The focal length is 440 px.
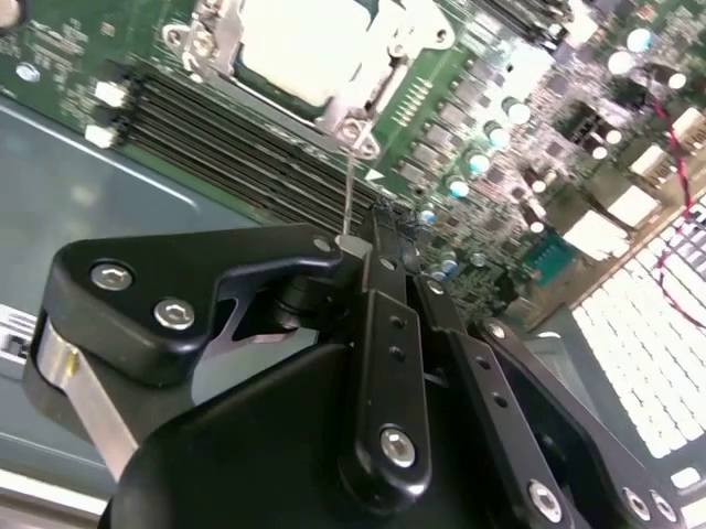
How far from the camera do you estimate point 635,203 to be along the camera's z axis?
18.2 centimetres

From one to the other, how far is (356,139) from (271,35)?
5.4 cm

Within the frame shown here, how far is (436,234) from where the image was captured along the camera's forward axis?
22.7 cm

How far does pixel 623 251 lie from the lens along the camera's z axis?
19.2 cm

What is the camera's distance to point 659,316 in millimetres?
165

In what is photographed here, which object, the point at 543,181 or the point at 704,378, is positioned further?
the point at 543,181

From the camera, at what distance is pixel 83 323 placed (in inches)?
2.67

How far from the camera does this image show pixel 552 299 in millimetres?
218

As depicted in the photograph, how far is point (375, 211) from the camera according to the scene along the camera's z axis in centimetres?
15.4

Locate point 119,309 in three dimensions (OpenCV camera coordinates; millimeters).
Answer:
(-36, 7, 67)

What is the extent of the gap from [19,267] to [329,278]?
22.1 centimetres

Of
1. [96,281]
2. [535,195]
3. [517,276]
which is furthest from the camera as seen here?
[517,276]

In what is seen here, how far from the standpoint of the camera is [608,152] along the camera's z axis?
7.77 inches

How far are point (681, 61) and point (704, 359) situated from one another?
12.0 centimetres

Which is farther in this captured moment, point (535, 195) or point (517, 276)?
point (517, 276)

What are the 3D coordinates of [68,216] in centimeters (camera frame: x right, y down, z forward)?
(-13.0, -2.1, 20.1)

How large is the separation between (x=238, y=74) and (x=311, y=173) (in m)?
0.053

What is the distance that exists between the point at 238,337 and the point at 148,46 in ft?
0.484

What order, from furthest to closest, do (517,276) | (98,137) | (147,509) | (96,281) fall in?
(517,276) > (98,137) > (96,281) > (147,509)

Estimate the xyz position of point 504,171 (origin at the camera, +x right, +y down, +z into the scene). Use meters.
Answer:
(0.072, -0.043, 0.206)

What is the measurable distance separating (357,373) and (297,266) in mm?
35

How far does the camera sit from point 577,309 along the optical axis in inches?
7.99
